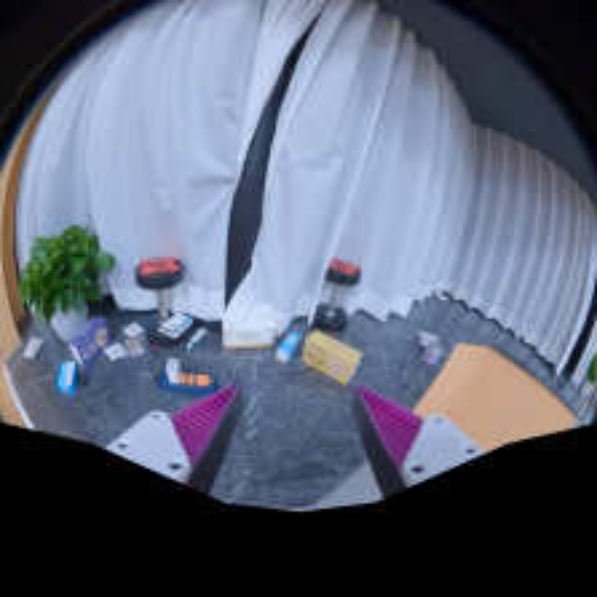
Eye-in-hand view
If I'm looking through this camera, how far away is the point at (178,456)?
6.5 centimetres.
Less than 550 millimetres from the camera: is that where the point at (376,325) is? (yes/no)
No.
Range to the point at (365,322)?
107.0 centimetres.
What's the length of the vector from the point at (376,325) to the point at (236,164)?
89.2 centimetres.
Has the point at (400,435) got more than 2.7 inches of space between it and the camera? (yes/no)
Yes.
